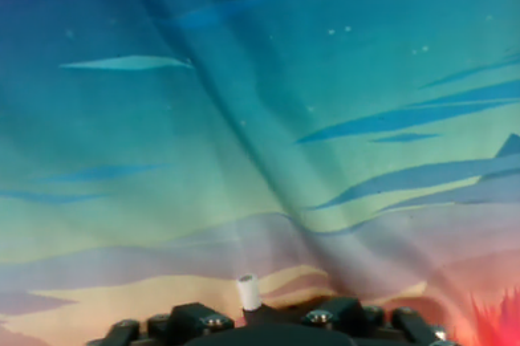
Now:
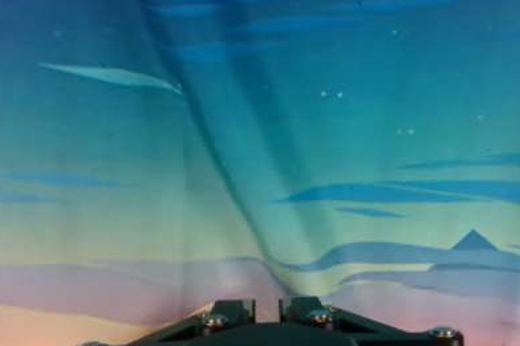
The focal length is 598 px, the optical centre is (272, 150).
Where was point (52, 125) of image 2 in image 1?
[81, 120]
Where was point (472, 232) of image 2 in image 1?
[512, 136]
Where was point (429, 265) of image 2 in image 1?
[476, 178]
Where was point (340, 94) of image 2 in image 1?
[346, 29]
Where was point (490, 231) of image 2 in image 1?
out of view
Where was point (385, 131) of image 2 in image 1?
[396, 56]
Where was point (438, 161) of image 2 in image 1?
[456, 73]
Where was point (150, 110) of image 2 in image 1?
[167, 86]
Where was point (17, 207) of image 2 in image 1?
[68, 204]
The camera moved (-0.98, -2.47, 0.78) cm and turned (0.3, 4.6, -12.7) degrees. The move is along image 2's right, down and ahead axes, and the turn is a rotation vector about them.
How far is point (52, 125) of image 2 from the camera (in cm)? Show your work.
In image 1: (81, 120)
Lens distortion: small
Corrected for the turn = (81, 120) rotated by (-0.3, -4.6, 12.7) degrees = (38, 74)
Parallax in y = 74 − 125 = -51 px
Pixels from centre = 74 − 150 = -76 px
Depth = (focal length × move down − pixels from centre × move ahead) / parallax = (598 × (-2.47) − (-76) × 0.78) / (-51) = (-1477.06 − (-59.28)) / (-51) = -1417.78 / (-51) = 27.8 cm
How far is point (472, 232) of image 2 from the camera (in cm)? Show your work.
In image 1: (512, 136)
Lens distortion: small
Corrected for the turn = (512, 136) rotated by (-0.3, -4.6, 12.7) degrees = (455, 186)
Parallax in y = 186 − 232 = -46 px
Pixels from centre = 186 − 150 = 36 px
Depth = (focal length × move down − pixels from centre × move ahead) / parallax = (598 × (-2.47) − 36 × 0.78) / (-46) = (-1477.06 − 28.08) / (-46) = -1505.14 / (-46) = 32.7 cm
